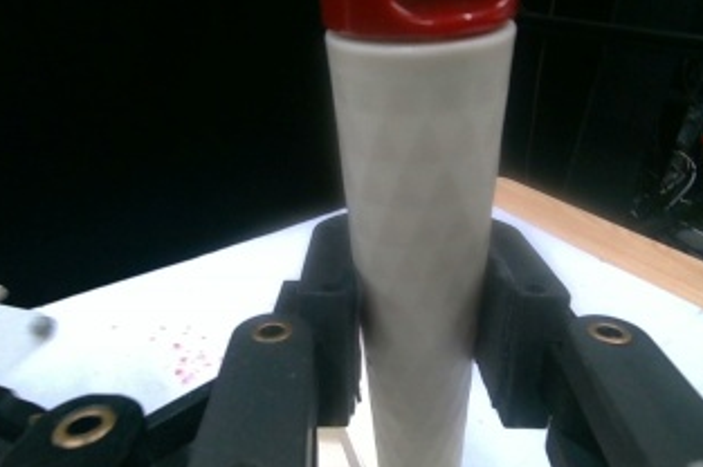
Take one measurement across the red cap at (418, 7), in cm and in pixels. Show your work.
Real size ~ 2.5 cm
Endpoints: (322, 7), (515, 7)
Size in pixels = 515 - 322 = 193 px
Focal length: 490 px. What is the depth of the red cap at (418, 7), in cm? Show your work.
Depth = focal length * real size / size in pixels = 490 * 2.5 / 193 = 6.3 cm
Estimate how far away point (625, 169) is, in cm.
135.5
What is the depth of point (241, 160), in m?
0.819
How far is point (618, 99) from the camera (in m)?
1.219
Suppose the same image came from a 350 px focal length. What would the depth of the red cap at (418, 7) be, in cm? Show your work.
Depth = focal length * real size / size in pixels = 350 * 2.5 / 193 = 4.5 cm
